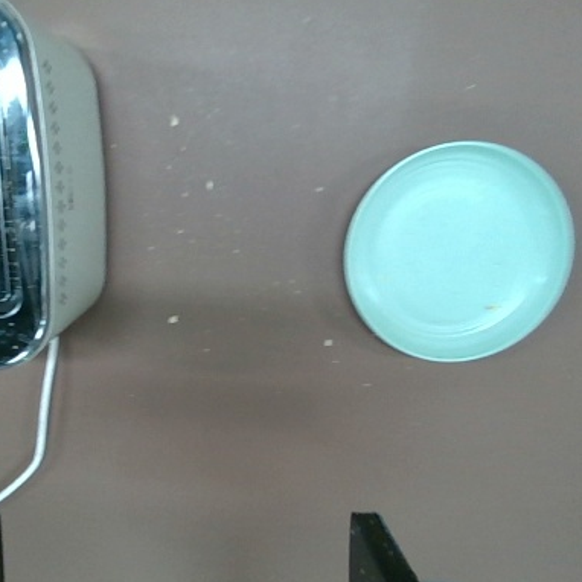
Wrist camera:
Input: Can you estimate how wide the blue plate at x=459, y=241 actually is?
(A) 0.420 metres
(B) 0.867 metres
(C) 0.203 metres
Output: (C) 0.203 metres
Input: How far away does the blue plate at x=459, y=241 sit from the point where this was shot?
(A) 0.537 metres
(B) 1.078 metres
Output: (A) 0.537 metres
